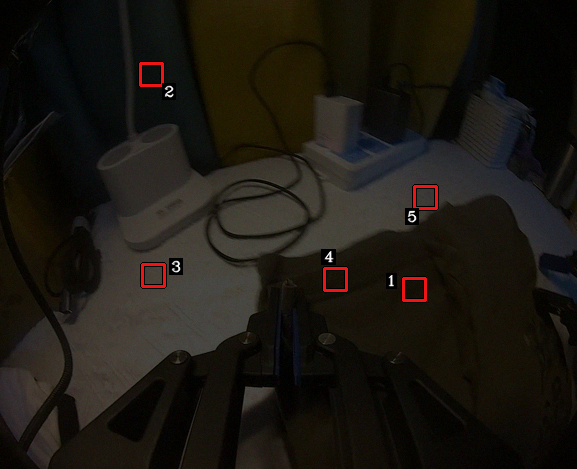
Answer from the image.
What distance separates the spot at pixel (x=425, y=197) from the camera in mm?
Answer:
~209 mm.
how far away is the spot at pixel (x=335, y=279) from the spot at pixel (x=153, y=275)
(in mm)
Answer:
~139 mm.
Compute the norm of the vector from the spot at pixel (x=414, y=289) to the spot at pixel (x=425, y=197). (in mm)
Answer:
~132 mm.
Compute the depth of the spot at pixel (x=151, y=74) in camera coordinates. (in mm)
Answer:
~130 mm.
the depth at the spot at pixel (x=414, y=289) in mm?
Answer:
~128 mm.
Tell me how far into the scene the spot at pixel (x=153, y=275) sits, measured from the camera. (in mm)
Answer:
~153 mm.
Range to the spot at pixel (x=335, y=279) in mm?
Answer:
~134 mm.
